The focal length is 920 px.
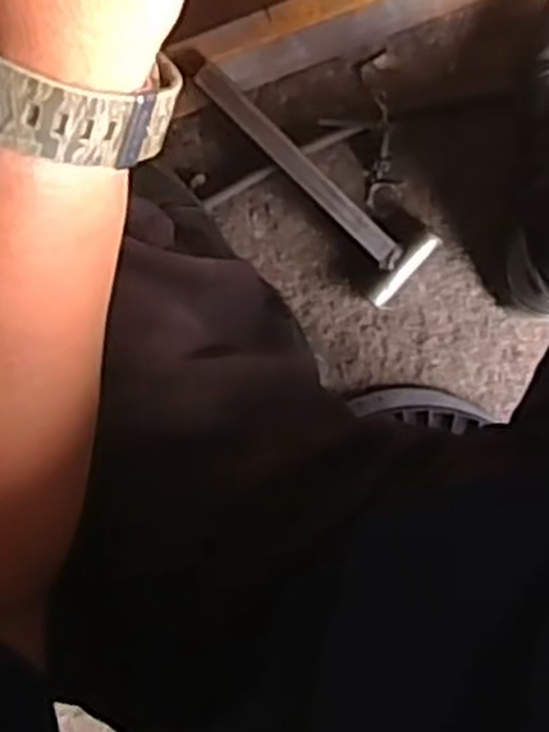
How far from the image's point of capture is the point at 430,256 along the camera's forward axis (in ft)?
2.767

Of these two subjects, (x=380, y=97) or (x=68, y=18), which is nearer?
(x=68, y=18)

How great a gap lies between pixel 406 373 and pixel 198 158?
0.901 feet

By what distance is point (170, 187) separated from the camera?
30.99 inches

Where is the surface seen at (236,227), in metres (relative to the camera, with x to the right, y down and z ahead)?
(-0.035, -0.128, 0.853)

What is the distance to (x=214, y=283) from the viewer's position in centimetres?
47.3

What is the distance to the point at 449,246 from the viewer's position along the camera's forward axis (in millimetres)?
847

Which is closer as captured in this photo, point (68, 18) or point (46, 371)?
point (68, 18)

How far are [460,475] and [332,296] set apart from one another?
0.389 m

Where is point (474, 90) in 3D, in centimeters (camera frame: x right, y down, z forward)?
(17.7, -24.4, 80.6)

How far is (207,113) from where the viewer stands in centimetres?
83.4

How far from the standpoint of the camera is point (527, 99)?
77.8 centimetres

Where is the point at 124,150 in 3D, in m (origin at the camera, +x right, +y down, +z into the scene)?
(-0.043, -0.063, 0.272)

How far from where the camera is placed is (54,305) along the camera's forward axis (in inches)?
11.76

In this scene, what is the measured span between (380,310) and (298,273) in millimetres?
83

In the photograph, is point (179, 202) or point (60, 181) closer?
point (60, 181)

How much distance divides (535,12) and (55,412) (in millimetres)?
635

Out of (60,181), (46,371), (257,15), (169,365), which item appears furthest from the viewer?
(257,15)

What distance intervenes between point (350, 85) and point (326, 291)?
186 mm

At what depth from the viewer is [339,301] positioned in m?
0.857

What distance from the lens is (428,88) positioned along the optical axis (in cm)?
82.7

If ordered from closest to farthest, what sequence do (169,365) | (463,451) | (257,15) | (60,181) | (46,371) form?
(60,181) → (46,371) → (169,365) → (463,451) → (257,15)

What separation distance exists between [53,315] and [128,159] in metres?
0.059
